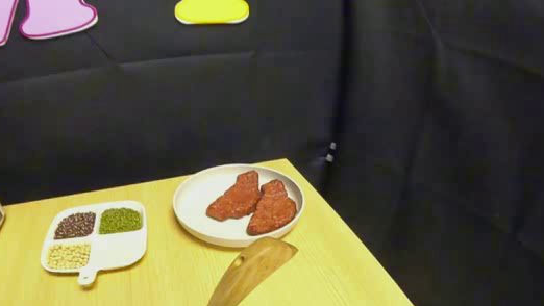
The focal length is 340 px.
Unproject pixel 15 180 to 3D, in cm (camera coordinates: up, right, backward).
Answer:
(-5.6, -52.9, -54.3)

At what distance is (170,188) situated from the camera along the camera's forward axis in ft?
1.87

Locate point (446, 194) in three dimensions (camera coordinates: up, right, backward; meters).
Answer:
(-0.094, 0.423, -0.708)

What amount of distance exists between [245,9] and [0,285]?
2.417ft

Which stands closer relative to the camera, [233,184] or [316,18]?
[233,184]

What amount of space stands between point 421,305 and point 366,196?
387 millimetres

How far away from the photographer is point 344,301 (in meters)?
0.35

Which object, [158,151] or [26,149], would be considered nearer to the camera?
[26,149]

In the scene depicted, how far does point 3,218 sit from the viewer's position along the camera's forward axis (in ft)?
1.43

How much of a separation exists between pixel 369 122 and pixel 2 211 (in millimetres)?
854

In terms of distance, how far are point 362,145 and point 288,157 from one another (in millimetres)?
204

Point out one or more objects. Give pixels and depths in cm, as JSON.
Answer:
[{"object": "wooden table", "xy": [174, 289], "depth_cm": 35.2}]

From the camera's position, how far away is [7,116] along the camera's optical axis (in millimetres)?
492

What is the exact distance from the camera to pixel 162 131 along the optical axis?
26.60 inches

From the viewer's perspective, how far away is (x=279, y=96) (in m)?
0.79

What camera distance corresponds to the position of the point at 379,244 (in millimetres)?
874

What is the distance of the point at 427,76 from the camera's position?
27.17 inches

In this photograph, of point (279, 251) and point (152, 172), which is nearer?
point (279, 251)
